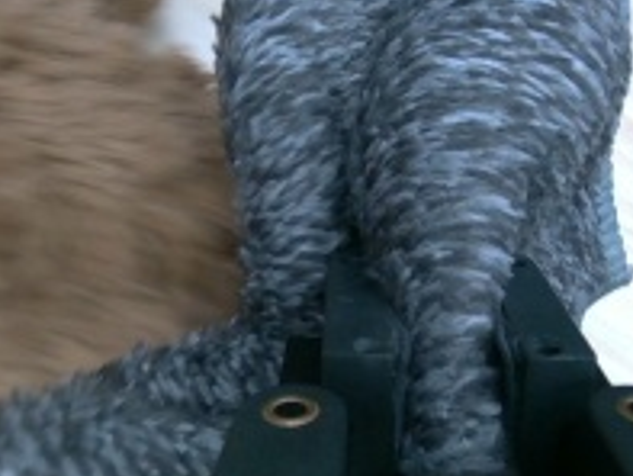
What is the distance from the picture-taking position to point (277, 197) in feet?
0.354

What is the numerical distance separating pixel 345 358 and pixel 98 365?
14.3 centimetres

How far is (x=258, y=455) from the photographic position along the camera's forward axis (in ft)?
0.209

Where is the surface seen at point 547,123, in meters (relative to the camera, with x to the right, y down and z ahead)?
(0.031, -0.015, 0.090)

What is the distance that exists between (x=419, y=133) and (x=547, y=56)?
0.021 m

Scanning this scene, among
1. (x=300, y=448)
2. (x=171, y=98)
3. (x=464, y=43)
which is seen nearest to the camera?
(x=300, y=448)

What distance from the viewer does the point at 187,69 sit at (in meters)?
0.234

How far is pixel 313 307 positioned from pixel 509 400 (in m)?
0.036

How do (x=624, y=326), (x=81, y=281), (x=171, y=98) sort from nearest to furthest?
1. (x=81, y=281)
2. (x=171, y=98)
3. (x=624, y=326)

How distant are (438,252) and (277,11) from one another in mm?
51

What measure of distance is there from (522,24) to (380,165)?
0.088 feet

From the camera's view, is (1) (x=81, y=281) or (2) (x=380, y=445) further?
(1) (x=81, y=281)

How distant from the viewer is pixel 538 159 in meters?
0.090

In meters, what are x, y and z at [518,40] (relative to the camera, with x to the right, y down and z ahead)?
(0.027, -0.026, 0.091)

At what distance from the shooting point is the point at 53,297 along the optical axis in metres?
0.203

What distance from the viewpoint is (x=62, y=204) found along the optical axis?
21.1cm

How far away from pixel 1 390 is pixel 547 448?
0.533ft

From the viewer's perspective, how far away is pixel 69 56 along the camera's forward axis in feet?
0.736

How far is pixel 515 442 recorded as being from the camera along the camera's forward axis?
7.6cm

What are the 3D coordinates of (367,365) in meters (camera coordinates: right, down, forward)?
(0.006, 0.014, 0.076)

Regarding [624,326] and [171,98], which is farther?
[624,326]

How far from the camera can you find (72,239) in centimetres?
20.9

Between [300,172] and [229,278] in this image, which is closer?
[300,172]
